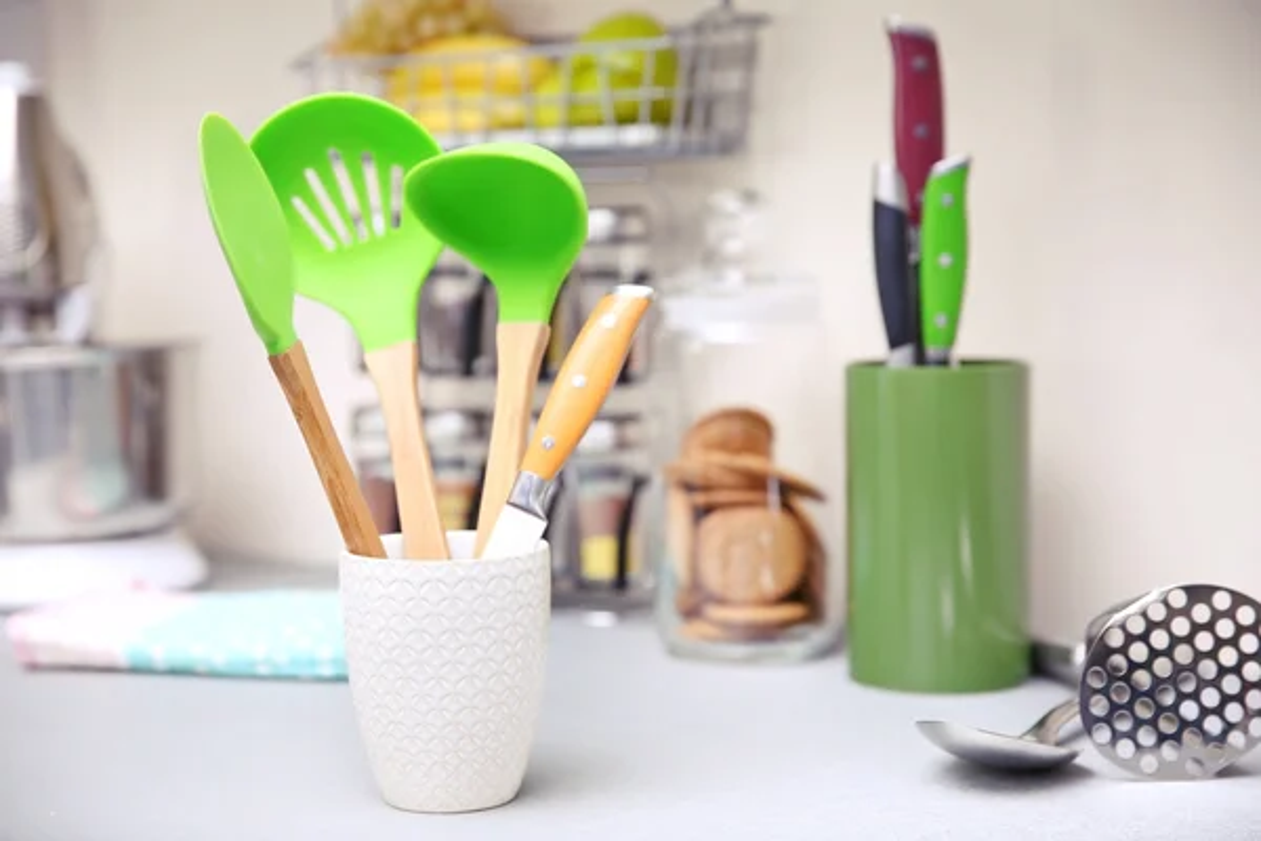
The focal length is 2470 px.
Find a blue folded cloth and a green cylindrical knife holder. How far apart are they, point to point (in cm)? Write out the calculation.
Blue folded cloth: pixel (188, 633), depth ≈ 154.1 cm
Green cylindrical knife holder: pixel (936, 526), depth ≈ 144.1 cm
Offset in the image plane ≈ 46.0 cm
Depth offset = 154.1 - 144.1 = 10.0 cm
Distance = sqrt(offset in the image plane^2 + depth offset^2) = sqrt(46.0^2 + 10.0^2) = 47.1 cm
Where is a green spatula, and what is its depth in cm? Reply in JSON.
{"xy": [364, 261], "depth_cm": 134.0}
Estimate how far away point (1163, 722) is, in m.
1.284
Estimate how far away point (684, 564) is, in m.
1.553
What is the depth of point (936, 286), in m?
1.434
